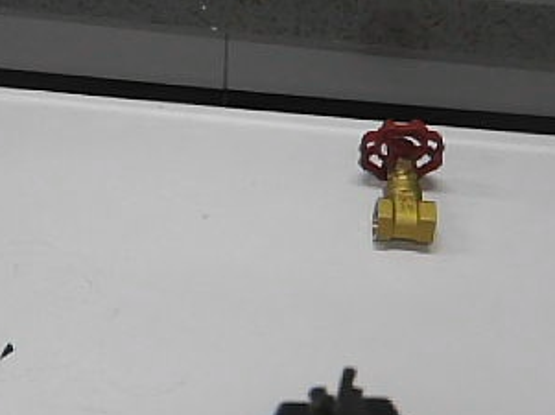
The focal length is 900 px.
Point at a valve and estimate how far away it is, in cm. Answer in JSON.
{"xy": [404, 150], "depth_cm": 54.3}
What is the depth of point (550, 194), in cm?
57.5
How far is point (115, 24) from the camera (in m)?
0.573
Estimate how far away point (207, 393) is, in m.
0.429
